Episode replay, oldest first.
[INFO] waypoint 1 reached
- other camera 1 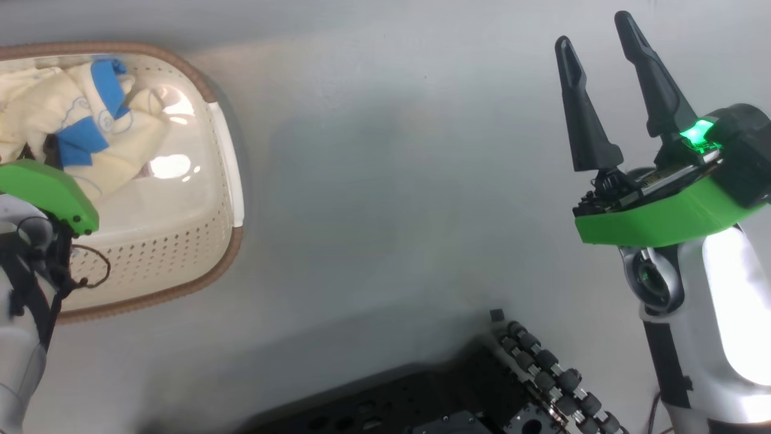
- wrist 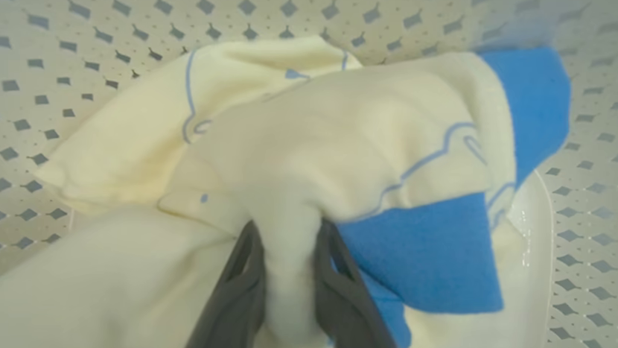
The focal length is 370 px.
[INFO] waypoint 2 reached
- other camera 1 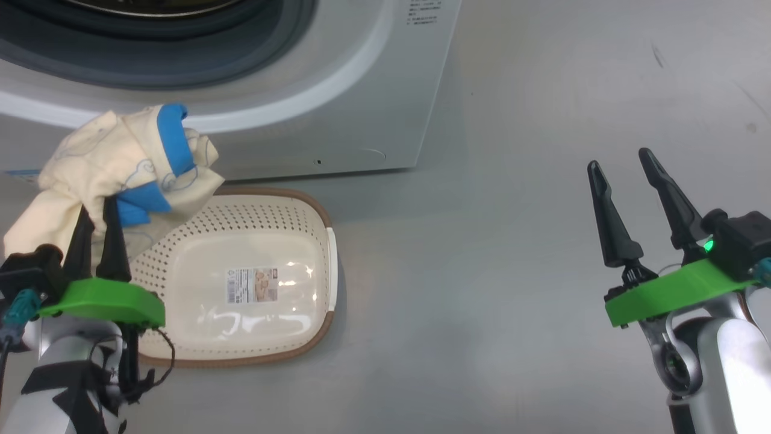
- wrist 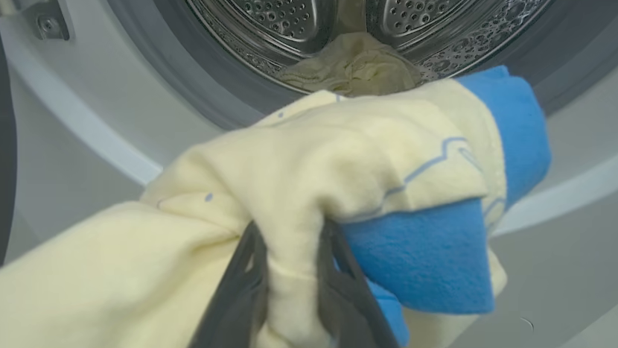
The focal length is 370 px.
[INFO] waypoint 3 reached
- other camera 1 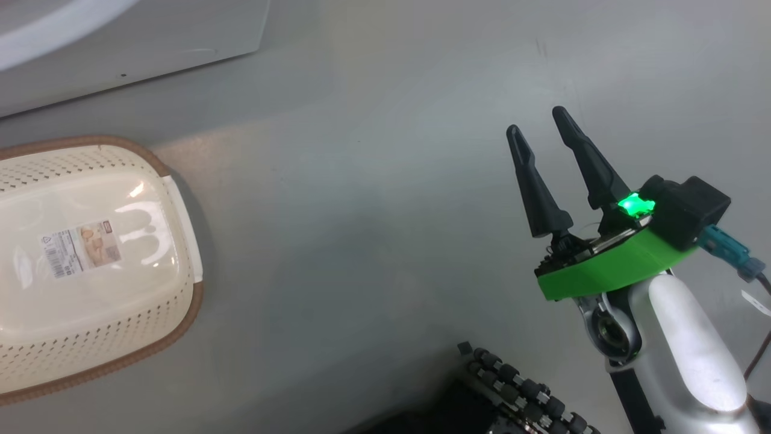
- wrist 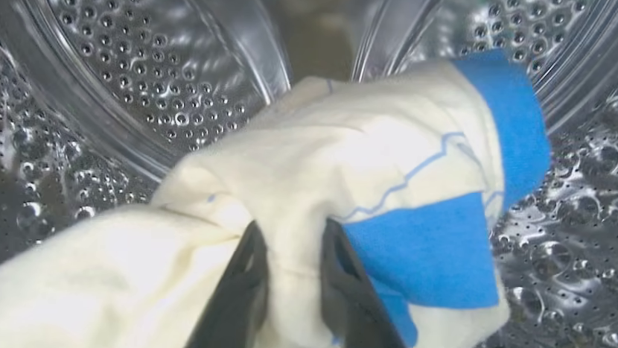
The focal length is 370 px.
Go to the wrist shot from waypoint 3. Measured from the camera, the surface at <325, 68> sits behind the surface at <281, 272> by 22.0cm.
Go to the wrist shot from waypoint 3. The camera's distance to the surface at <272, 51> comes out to 30.0cm.
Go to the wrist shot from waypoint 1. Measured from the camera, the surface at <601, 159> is 13.5cm away.
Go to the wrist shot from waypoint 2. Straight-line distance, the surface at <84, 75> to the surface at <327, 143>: 21.2cm.
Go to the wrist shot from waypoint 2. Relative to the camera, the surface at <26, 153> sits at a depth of 25.9cm.
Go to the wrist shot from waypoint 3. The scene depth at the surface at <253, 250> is 8.4cm.
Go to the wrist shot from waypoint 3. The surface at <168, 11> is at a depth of 28.3cm.
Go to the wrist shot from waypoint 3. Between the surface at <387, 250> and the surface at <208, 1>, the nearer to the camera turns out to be the surface at <387, 250>.
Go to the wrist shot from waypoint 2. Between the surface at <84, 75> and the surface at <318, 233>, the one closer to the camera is the surface at <318, 233>.
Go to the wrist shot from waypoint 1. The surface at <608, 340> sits 14.7cm from the camera.
